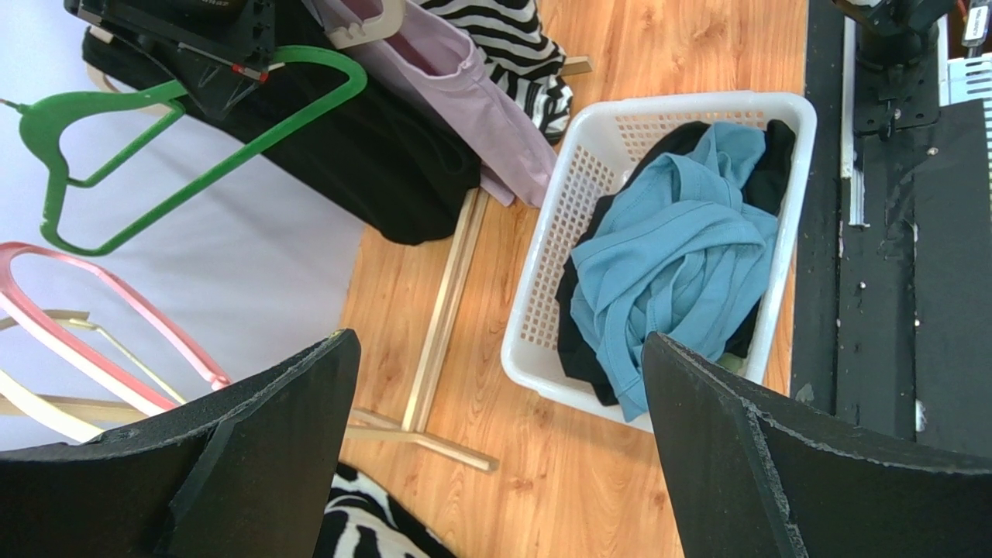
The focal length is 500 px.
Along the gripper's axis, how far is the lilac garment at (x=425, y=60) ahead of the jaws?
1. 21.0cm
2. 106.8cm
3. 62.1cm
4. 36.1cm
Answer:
4.
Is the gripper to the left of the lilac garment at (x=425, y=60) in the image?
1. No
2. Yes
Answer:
1.
